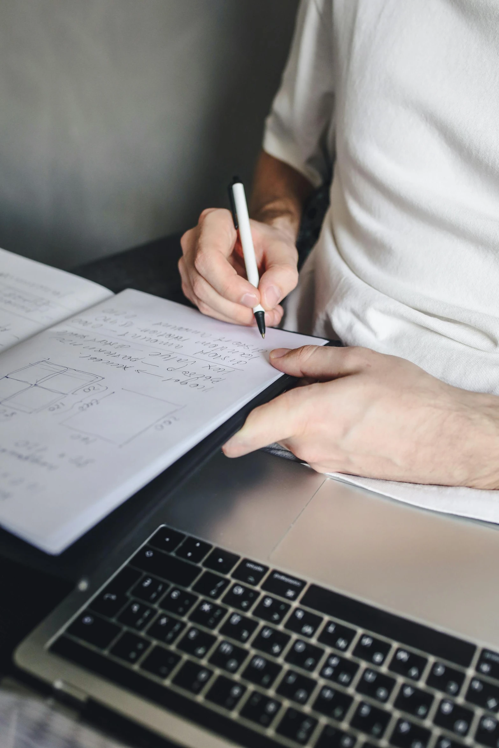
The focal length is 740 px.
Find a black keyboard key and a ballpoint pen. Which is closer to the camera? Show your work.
Black keyboard key: at (388, 624), depth: about 36.8 cm
Ballpoint pen: at (246, 242), depth: about 56.1 cm
Depths: 36.8 < 56.1
Closer: black keyboard key
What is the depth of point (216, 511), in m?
0.427
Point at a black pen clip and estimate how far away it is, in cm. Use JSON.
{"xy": [232, 201], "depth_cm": 56.8}
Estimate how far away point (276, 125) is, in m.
0.763
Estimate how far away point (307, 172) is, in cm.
78.4
